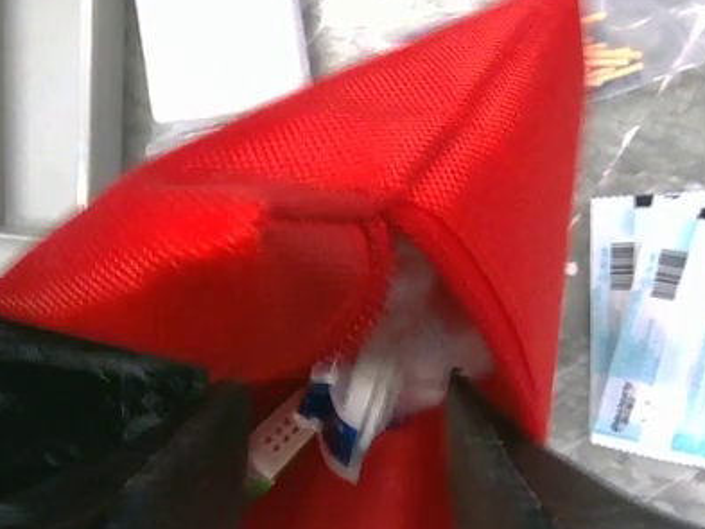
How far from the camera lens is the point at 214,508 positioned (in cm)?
11.4

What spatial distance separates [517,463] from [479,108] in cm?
5.9

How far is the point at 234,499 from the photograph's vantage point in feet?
0.422

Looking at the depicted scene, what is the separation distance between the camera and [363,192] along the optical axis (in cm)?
9.8

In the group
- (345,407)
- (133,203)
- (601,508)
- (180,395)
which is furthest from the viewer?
(345,407)

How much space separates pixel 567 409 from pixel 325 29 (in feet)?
0.626

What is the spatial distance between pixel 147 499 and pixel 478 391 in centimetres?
6.5

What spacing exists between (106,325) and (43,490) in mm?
29

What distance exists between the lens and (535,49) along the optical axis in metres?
0.134

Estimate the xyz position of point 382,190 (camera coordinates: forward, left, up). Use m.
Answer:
(0.099, -0.004, 0.010)

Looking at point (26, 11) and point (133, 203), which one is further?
point (26, 11)

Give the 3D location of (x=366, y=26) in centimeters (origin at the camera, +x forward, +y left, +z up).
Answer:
(29.9, -0.6, 9.9)

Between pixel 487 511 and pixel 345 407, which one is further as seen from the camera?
pixel 345 407

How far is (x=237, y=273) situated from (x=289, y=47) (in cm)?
21.1

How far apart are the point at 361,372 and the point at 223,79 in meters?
0.180

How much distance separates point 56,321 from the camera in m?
0.103

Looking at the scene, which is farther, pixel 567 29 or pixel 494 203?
pixel 567 29

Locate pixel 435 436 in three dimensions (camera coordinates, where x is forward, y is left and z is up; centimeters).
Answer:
(15.9, -1.9, -3.9)

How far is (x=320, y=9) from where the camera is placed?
0.303 metres

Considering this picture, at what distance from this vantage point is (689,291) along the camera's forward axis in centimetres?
27.1

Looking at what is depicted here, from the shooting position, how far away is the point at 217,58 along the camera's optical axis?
29.3 cm

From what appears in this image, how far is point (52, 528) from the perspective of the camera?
2.72 inches

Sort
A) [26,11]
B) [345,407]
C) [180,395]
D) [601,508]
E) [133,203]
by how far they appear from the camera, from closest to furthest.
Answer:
1. [601,508]
2. [133,203]
3. [180,395]
4. [345,407]
5. [26,11]
